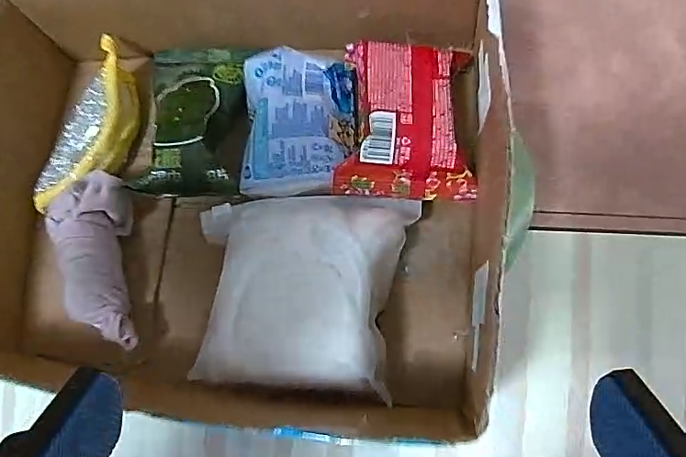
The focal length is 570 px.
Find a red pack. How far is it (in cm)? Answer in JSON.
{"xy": [410, 121], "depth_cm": 32.3}
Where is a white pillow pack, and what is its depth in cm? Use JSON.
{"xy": [299, 291], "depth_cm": 29.5}
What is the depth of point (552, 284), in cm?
34.0
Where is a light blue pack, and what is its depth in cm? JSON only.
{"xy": [295, 121], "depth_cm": 34.1}
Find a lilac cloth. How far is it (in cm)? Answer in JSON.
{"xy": [93, 259], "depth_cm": 33.5}
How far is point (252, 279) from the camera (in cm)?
30.2
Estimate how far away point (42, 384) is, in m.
0.26
